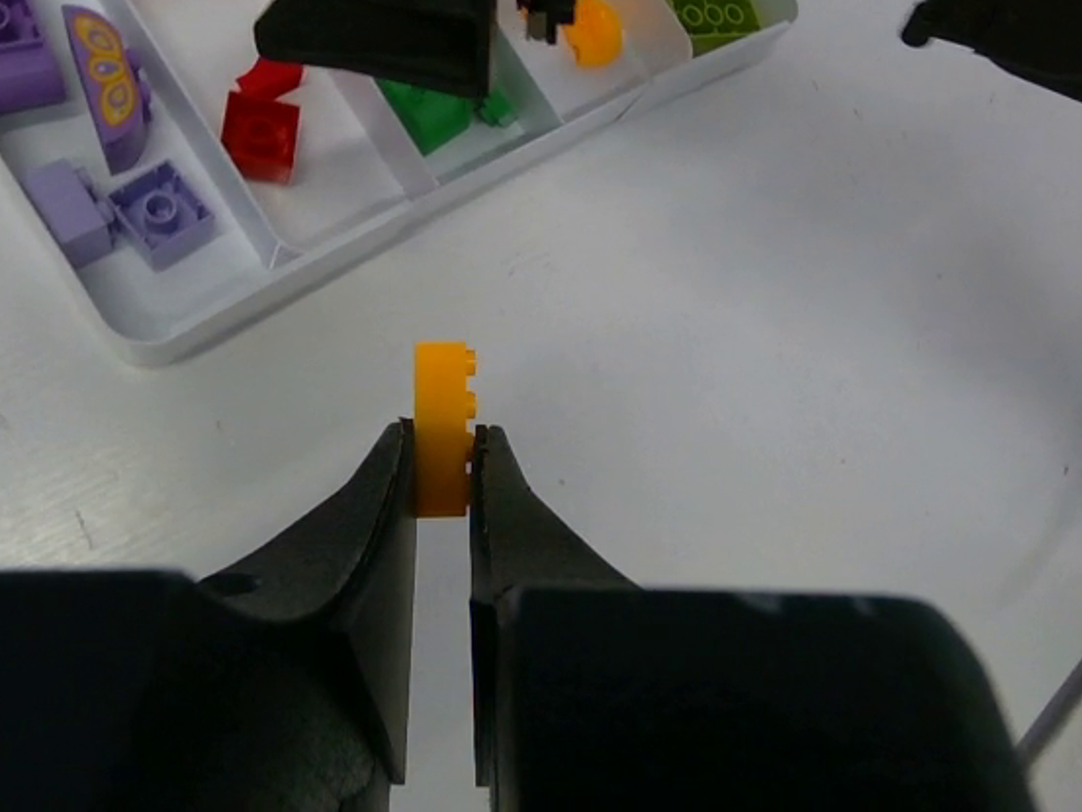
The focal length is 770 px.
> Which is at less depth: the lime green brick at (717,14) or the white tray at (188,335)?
the white tray
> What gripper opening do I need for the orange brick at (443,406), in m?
approx. 0.010 m
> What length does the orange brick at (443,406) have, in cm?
approx. 3.2 cm
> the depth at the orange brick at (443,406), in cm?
approx. 14.2 cm
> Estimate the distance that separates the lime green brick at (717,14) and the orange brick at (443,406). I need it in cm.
approx. 41.5 cm
